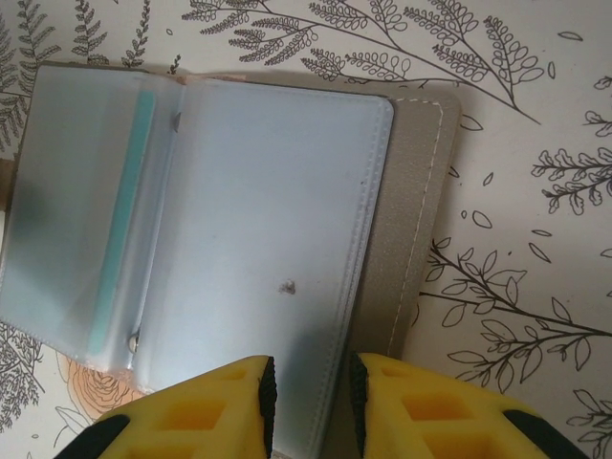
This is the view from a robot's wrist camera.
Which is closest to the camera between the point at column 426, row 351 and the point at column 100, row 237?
The point at column 426, row 351

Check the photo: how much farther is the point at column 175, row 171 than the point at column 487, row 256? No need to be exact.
2 centimeters

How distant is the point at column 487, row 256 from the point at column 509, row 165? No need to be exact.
2 centimeters

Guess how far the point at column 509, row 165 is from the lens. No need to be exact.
9 centimeters

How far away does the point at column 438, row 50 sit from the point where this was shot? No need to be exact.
9 centimeters

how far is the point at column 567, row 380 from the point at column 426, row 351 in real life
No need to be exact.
3 centimeters

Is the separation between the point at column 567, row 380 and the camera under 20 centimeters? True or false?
True

